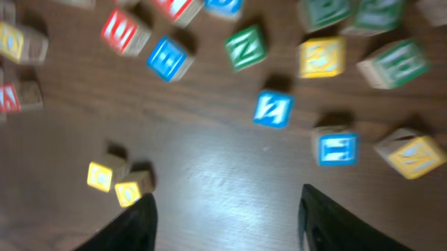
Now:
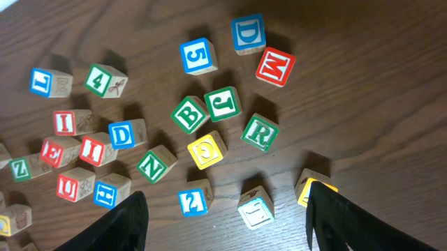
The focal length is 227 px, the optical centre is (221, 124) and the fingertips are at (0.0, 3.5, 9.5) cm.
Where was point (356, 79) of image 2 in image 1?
out of view
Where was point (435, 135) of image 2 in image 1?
out of view
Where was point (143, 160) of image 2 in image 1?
[237, 36]
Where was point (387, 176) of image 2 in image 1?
out of view
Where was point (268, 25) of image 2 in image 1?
out of view
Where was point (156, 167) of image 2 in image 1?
[249, 52]
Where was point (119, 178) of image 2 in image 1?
[184, 49]
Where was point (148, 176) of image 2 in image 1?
[233, 59]
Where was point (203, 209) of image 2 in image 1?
[279, 123]
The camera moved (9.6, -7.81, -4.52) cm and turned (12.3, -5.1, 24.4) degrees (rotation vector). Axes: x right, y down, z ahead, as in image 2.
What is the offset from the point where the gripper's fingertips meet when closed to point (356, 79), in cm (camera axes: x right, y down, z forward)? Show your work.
Match in image 1: out of view, so can't triangulate
Depth: about 23.1 cm
Right of the camera: about 13.9 cm
Down from the camera: about -4.7 cm
From the fingertips = (right, down, depth) - fingertips = (13.9, -4.7, 23.1) - (0.0, 3.5, 9.5) = (13.9, -8.2, 13.6) cm
Would the fingertips close on that exact spot? no
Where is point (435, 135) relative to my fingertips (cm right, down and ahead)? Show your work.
Match in image 1: out of view, so can't triangulate
Depth: about 22.2 cm
Right of the camera: about 21.2 cm
Down from the camera: about 1.1 cm
From the fingertips = (right, down, depth) - fingertips = (21.2, 1.1, 22.2) - (0.0, 3.5, 9.5) = (21.2, -2.4, 12.7) cm
Would the fingertips close on that exact spot? no
